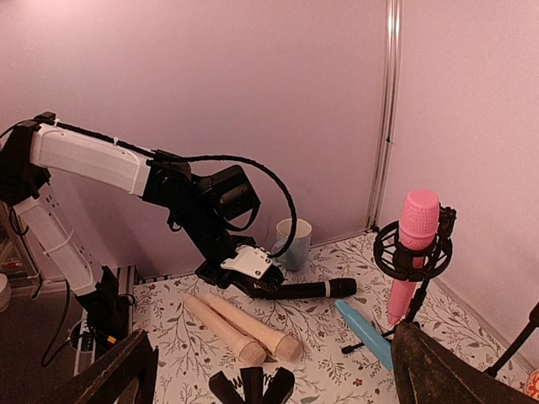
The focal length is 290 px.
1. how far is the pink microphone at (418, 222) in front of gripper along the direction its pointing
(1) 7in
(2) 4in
1
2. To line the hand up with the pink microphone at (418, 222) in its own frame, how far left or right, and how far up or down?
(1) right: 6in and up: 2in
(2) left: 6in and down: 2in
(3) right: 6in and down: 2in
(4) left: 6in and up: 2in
3
